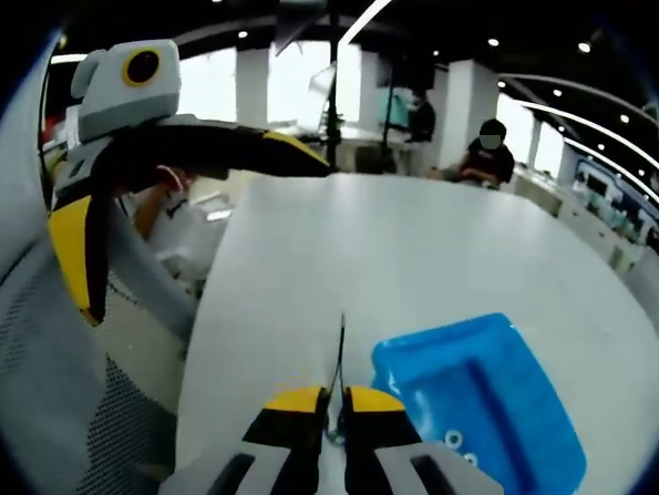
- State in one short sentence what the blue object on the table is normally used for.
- It is a tray normally used for holding or sorting small items.
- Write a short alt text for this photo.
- Gripper over a white table in an office
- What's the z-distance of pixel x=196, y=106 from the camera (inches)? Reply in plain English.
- 122.6in, roughly.
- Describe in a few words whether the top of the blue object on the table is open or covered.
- Open, with no lid
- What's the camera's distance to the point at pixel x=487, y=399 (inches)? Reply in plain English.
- That's 5.1in.
